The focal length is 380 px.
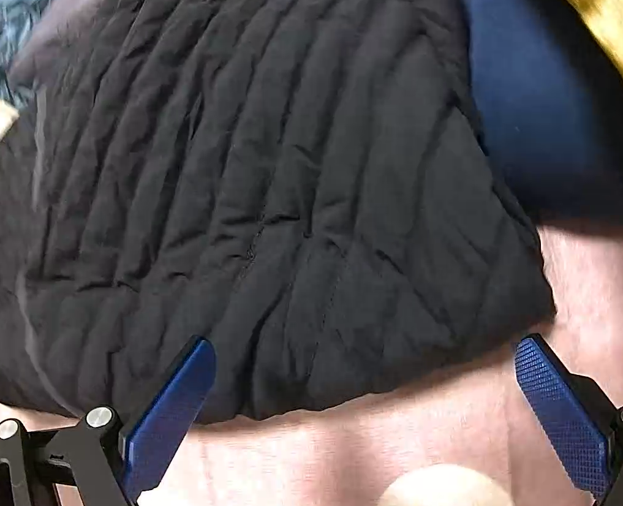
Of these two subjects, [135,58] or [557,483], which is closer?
[557,483]

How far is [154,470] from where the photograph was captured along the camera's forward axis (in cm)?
7.6

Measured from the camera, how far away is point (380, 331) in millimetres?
154

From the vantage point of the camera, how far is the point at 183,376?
0.097 meters

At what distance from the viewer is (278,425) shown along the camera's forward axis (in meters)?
0.195

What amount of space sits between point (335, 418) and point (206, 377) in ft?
0.320

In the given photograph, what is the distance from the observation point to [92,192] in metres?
0.257

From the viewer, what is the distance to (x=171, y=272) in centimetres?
21.6

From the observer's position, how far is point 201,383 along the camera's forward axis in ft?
0.352

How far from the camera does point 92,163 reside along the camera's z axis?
0.854 feet

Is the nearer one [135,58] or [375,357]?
[375,357]

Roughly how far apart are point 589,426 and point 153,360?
0.673ft

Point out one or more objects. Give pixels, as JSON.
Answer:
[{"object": "navy garment", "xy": [535, 96]}]

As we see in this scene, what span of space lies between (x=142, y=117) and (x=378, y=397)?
0.793 ft

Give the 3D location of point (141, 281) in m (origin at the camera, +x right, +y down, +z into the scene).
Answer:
(-0.110, 0.019, 0.226)

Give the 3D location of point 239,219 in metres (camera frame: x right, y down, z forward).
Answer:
(-0.039, -0.018, 0.202)
